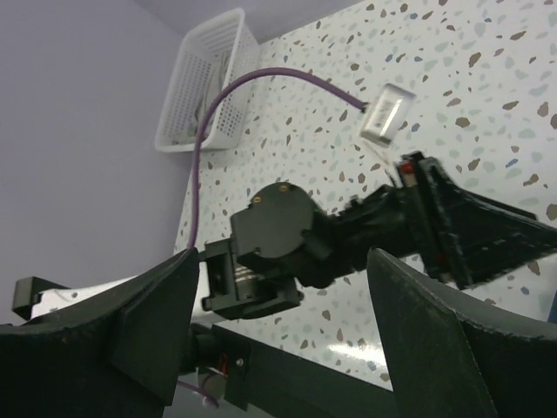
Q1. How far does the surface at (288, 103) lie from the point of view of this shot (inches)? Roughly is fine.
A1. 30 inches, roughly.

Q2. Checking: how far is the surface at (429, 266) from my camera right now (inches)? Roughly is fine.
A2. 10 inches from the camera.

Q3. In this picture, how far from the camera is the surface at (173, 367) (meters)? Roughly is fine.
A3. Maybe 0.11 meters.

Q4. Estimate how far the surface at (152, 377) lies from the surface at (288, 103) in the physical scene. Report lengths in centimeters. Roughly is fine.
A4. The distance is about 73 centimeters.

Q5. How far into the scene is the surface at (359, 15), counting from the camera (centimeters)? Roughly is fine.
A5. The surface at (359, 15) sits about 69 centimeters away.

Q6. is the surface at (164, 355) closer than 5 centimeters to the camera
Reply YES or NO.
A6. NO

